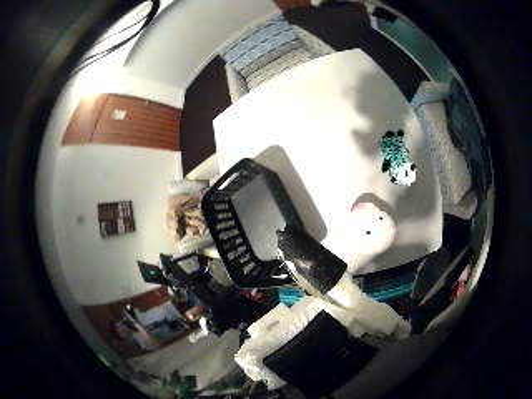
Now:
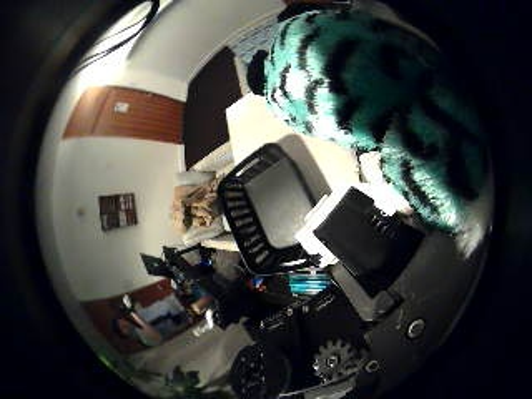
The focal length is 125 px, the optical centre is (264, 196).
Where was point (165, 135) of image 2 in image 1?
[162, 143]
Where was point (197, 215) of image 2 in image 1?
[190, 224]
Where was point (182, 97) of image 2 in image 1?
[178, 104]
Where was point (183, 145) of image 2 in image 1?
[180, 153]
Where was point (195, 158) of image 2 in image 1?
[191, 166]
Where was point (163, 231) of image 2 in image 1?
[159, 239]
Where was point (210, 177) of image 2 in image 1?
[204, 185]
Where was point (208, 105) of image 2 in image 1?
[206, 111]
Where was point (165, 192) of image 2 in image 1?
[161, 200]
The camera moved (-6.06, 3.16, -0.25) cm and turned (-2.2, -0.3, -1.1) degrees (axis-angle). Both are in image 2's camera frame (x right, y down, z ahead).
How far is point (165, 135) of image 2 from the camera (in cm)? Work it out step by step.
In image 1: (162, 143)
Lens distortion: too large to triangulate
Estimated depth ≈ 208.5 cm
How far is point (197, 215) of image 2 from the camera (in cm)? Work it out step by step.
In image 1: (190, 224)
Lens distortion: too large to triangulate
Estimated depth ≈ 96.6 cm
